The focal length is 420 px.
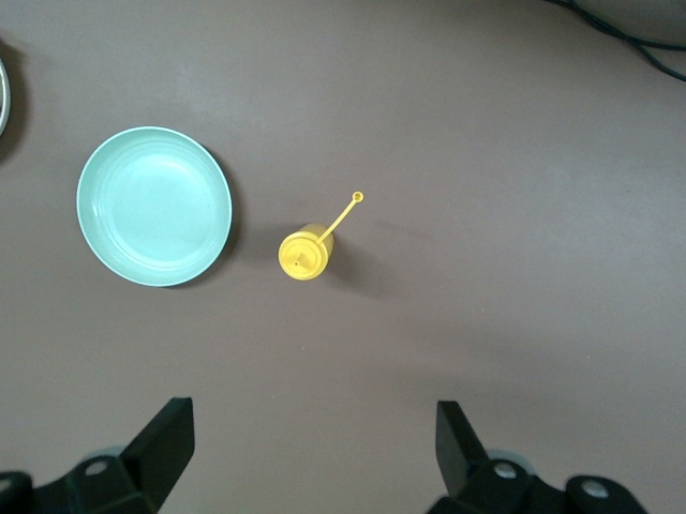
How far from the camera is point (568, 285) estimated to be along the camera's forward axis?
0.534 meters

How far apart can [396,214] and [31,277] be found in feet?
1.651

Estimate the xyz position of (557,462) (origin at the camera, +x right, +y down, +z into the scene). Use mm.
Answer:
(293, 282, 569)

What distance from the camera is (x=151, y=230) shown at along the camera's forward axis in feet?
1.775

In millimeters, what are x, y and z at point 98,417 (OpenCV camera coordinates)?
(-354, 227, 588)

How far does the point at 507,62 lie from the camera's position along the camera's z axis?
0.500m

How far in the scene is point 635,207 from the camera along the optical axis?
0.517m

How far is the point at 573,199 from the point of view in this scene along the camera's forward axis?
518 millimetres

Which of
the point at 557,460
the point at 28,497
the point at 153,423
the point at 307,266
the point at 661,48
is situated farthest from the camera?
the point at 557,460

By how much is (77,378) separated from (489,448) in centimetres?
58.5

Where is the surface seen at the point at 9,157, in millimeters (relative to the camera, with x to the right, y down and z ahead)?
(-444, -133, 542)

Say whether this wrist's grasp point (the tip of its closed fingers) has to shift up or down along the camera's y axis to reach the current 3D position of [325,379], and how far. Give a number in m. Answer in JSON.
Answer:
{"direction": "down", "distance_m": 0.105}

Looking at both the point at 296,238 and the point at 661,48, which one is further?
the point at 661,48

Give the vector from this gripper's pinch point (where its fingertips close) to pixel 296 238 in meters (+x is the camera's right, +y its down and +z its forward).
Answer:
(-0.036, -0.079, 0.229)

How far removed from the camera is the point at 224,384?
0.573 metres

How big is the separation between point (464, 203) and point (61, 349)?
23.05 inches

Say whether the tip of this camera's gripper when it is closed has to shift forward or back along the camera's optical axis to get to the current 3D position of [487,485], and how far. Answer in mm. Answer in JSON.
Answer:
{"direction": "back", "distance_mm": 65}

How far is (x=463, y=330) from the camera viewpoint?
1.794ft

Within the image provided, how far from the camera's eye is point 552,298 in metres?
0.537

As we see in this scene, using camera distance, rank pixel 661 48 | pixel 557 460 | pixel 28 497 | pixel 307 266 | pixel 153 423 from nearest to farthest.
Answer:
pixel 28 497 < pixel 153 423 < pixel 307 266 < pixel 661 48 < pixel 557 460

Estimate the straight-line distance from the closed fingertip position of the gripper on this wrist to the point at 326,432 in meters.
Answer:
0.451

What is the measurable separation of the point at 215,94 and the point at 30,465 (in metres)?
0.595

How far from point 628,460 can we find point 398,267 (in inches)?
16.45

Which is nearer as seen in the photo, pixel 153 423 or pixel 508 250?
pixel 153 423

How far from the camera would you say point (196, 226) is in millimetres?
537

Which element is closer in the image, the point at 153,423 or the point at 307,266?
the point at 153,423

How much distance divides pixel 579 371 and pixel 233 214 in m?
0.503
